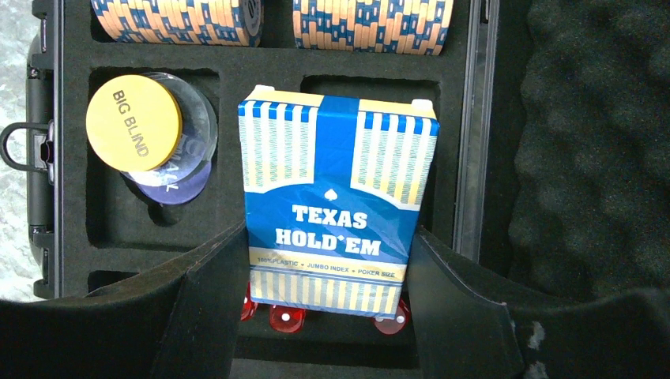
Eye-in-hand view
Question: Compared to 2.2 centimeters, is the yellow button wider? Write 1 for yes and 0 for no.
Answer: 1

